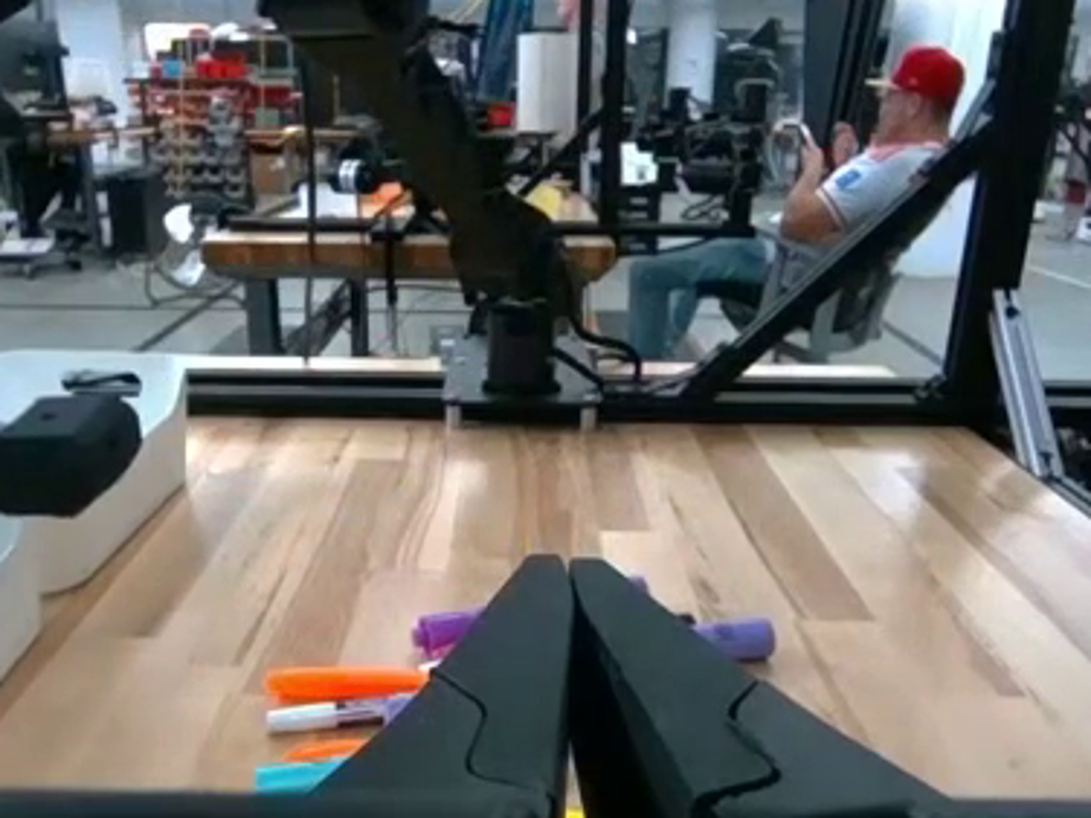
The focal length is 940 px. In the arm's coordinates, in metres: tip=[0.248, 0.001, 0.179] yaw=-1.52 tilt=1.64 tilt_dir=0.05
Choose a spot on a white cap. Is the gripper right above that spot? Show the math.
White cap: pixel (291, 717)
Spot straight below the gripper: below the picture
Error right in the picture ≈ -0.094 m
Error up in the picture ≈ 0.245 m
Picture right, in the arm's axes = (cos(yaw), sin(yaw)) = (cos(-1.52), sin(-1.52)) = (0.051, -0.999)
Picture up, in the arm's axes = (-sin(yaw), cos(yaw)) = (0.999, 0.051)
Move = error right × picture right + error up × picture up = -0.094 × (0.051, -0.999) + 0.245 × (0.999, 0.051) = (0.240, 0.106) m
New position = tip + move = (0.248, 0.001) + (0.240, 0.106) = (0.488, 0.107) m
Distance to move = √(0.240² + 0.106²) = 0.262 m
Lined up (within 0.02 m)? 0.262 ≥ 0.02, so no
